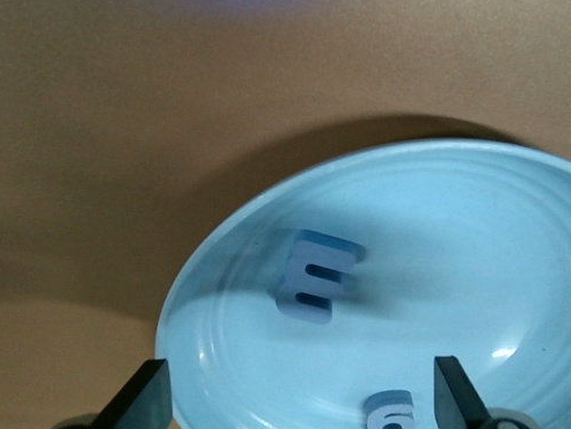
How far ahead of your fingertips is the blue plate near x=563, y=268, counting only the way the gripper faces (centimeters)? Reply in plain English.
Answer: About 2.1 cm, forward only.
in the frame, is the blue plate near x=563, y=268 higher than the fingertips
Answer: Yes.
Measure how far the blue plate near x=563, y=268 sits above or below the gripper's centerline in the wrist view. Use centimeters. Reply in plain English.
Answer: Move 3.0 cm up.
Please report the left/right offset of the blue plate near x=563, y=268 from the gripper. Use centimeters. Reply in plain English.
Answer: Looks like 10.5 cm right.
